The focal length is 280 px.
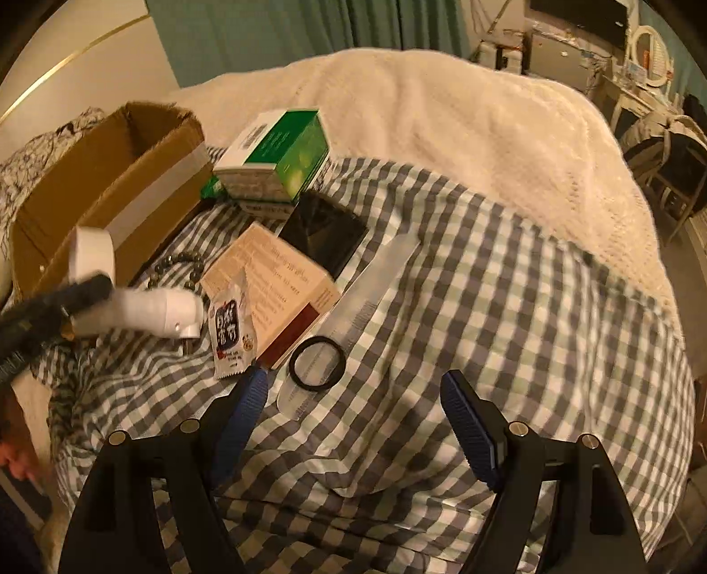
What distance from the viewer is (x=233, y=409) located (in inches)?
3.08

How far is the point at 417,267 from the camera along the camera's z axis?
0.193m

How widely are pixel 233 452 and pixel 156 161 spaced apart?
10.75 inches

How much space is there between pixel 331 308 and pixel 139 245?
22.7cm

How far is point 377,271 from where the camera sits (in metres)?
0.208

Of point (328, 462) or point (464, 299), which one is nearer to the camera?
point (328, 462)

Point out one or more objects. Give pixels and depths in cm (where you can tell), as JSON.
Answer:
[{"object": "clear ruler", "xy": [368, 301]}, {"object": "cloth", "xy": [490, 310], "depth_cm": 14.9}, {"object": "tan carton", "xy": [274, 287], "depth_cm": 18.1}, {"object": "box", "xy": [130, 175], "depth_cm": 18.2}, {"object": "roll", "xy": [93, 259]}, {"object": "black ring", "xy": [316, 363]}]

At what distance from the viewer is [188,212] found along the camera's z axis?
0.288 meters

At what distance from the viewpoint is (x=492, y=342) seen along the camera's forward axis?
138 millimetres

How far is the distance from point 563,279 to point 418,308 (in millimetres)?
105

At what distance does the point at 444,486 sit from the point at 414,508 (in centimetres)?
2.1

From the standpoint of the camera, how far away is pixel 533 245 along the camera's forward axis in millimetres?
169

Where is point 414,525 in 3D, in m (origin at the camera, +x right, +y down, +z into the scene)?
(0.034, 0.130, 0.107)

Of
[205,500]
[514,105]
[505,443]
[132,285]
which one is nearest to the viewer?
[205,500]

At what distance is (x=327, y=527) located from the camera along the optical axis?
0.098 meters

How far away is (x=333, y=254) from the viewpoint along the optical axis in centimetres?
19.2

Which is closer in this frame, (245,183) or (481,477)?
(481,477)

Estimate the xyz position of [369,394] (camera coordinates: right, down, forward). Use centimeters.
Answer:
(1.0, 6.9, 16.9)
